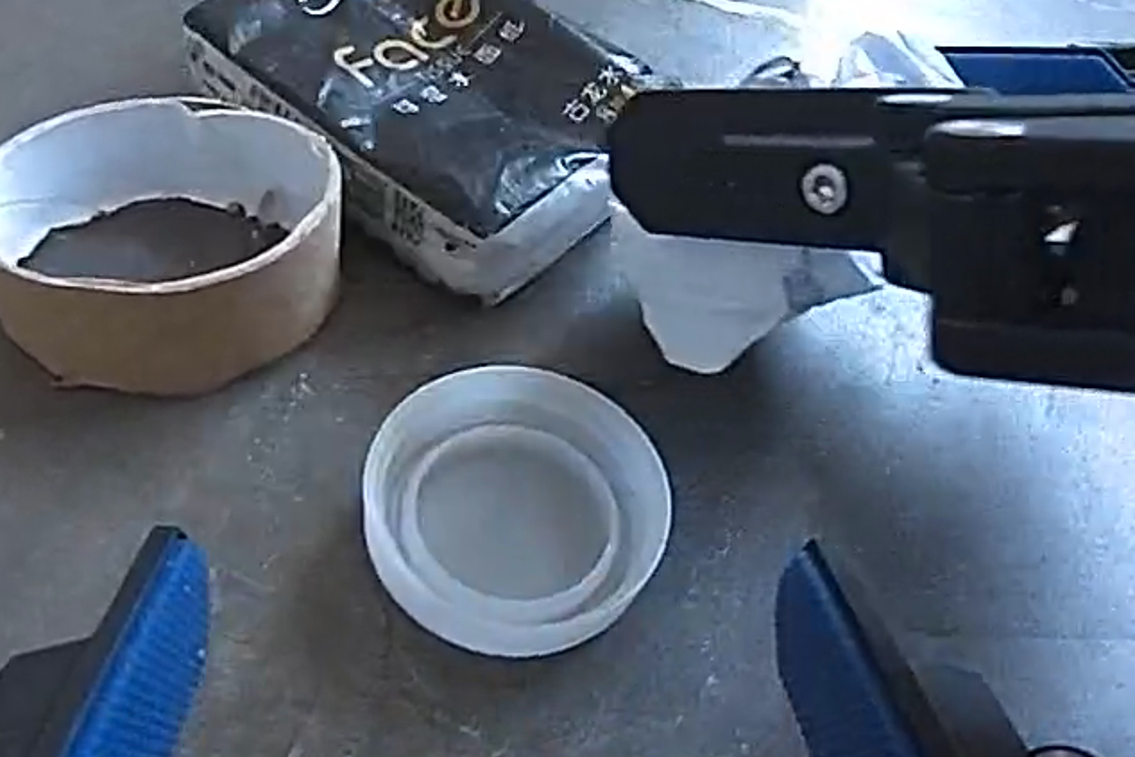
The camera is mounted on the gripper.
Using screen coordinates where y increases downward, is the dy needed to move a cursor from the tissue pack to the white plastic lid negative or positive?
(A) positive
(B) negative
(A)

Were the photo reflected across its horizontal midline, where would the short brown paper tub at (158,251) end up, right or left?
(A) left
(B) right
(A)

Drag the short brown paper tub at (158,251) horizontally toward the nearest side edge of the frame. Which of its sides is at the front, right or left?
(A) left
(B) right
(A)

